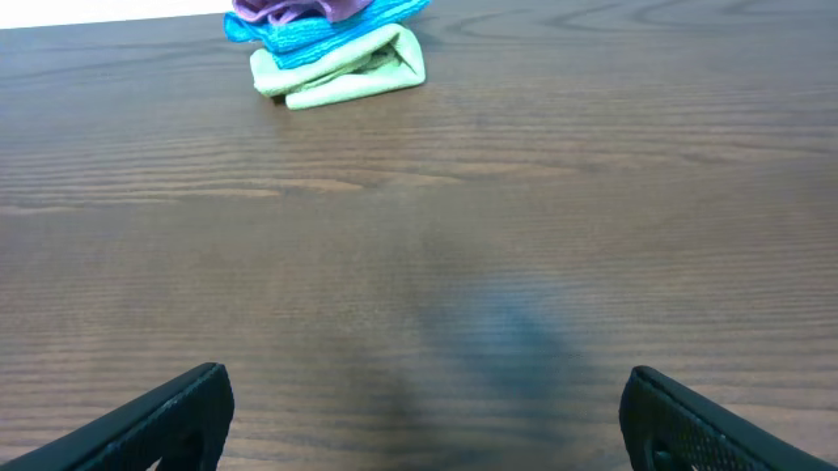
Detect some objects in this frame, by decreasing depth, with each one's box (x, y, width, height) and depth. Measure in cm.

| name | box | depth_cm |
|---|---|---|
| light green cloth | [250, 24, 176, 86] | 38.9 |
| blue cloth | [224, 0, 207, 69] | 35.1 |

